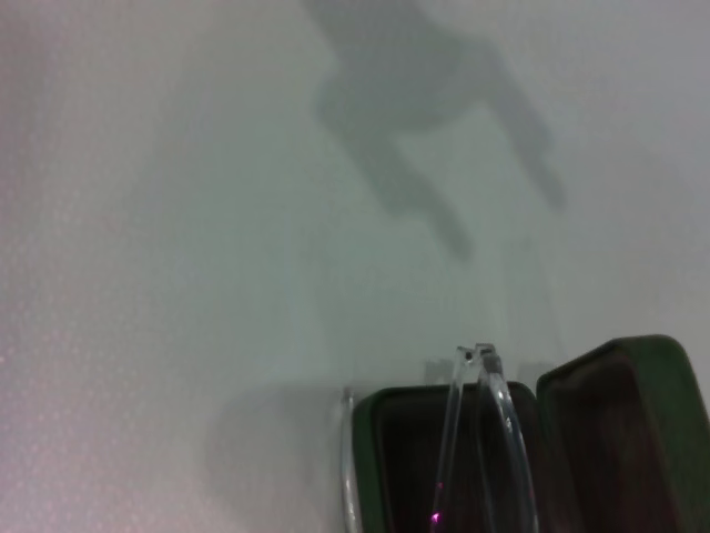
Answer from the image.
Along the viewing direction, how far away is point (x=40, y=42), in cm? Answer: Maybe 20.8 cm.
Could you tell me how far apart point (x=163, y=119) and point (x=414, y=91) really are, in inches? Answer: Close to 4.1 in.
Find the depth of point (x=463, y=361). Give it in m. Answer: The depth is 0.235 m.
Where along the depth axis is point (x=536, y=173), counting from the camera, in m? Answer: Depth: 0.287 m.
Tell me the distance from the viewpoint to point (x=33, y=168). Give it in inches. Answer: Estimated at 7.6 in.
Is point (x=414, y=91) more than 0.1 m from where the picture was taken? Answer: yes
